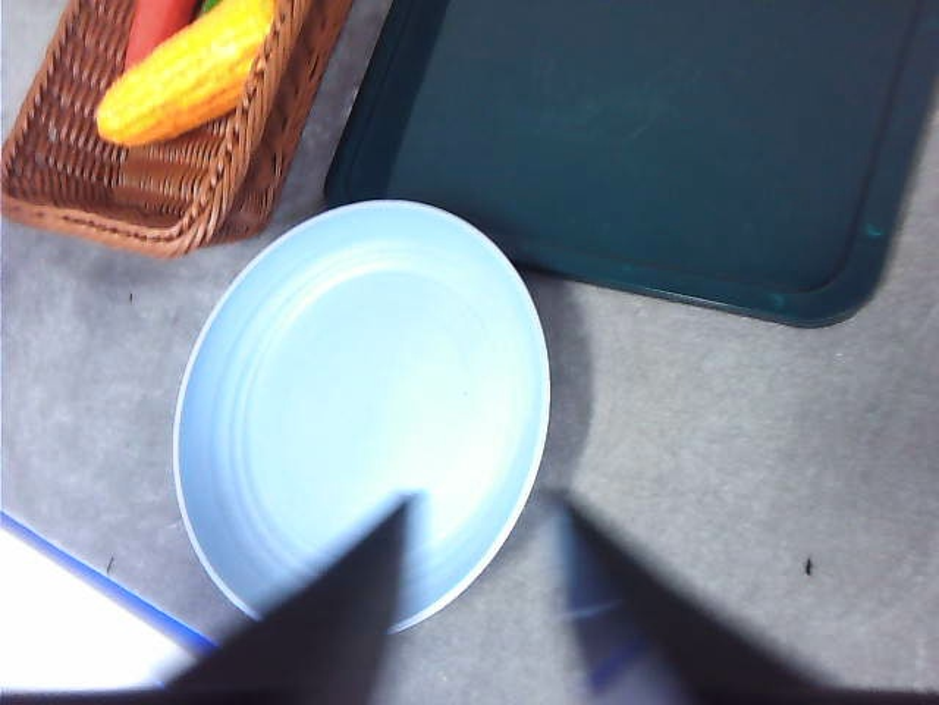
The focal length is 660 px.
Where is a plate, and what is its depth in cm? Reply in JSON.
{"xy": [367, 370], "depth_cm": 32.5}
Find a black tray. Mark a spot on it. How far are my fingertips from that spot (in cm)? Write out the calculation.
Where the fingertips would meet: pixel (486, 509), depth ≈ 12.3 cm
Black tray: pixel (690, 150), depth ≈ 28.1 cm
Forward = object depth - fingertip depth = 28.1 - 12.3 = 15.8 cm
Right of the fingertips ≈ 8.8 cm
Down from the fingertips ≈ -11.4 cm
Distance = sqrt(forward^2 + right^2 + down^2) = sqrt(15.8^2 + 8.8^2 + (-11.4)^2) = 21.4 cm
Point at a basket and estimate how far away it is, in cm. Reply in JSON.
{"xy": [200, 204], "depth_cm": 30.9}
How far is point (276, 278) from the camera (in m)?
0.329
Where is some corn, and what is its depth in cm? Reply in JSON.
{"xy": [187, 84], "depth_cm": 36.7}
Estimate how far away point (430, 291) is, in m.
0.315
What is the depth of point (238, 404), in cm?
33.9
